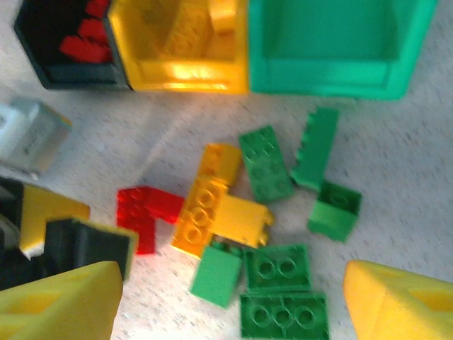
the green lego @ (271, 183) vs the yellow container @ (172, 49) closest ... the green lego
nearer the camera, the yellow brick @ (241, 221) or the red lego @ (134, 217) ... the yellow brick
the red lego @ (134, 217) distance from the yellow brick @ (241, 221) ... 0.10 metres
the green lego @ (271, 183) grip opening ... 0.03 metres
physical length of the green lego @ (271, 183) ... 0.06 metres
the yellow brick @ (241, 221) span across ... 0.04 metres
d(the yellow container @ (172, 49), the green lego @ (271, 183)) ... 0.17 metres
